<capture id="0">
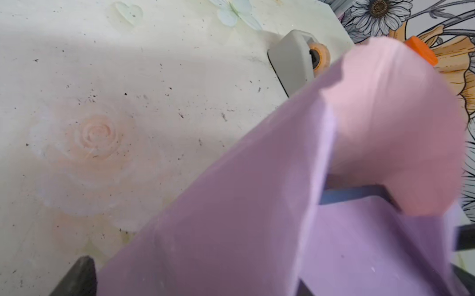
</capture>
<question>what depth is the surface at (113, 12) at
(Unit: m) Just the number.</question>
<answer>0.293</answer>
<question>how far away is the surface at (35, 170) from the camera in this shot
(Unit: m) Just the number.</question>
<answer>0.188</answer>
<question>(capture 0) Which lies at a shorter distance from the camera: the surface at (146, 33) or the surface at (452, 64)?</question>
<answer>surface at (146, 33)</answer>
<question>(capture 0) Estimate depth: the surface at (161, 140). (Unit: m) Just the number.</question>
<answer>0.263</answer>
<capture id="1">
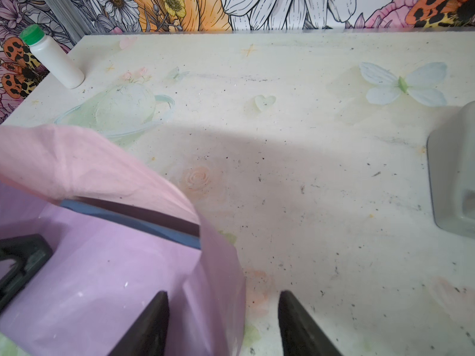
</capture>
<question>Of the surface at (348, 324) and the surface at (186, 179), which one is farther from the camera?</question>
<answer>surface at (186, 179)</answer>
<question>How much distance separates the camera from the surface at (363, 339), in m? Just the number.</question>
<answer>0.177</answer>
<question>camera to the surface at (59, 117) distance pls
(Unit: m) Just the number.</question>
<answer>0.408</answer>
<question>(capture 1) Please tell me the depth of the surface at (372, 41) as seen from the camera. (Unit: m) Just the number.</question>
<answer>0.355</answer>
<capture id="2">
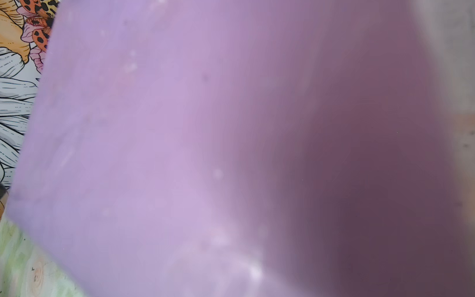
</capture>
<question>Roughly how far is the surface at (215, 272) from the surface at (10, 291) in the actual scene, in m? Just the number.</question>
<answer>0.430</answer>
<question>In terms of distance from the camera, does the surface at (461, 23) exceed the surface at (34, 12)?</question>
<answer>Nope</answer>
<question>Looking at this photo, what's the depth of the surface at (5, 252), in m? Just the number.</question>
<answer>0.341</answer>
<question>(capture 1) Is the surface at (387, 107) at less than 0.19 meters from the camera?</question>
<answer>Nope</answer>
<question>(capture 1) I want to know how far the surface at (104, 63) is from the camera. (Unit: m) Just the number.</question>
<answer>0.478</answer>
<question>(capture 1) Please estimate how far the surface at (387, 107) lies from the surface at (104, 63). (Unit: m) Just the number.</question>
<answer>0.585</answer>
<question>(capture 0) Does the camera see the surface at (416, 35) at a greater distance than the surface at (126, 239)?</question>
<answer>Yep</answer>
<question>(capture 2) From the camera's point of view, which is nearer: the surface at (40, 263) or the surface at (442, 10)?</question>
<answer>surface at (442, 10)</answer>
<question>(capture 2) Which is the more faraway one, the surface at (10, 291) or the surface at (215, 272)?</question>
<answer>surface at (10, 291)</answer>
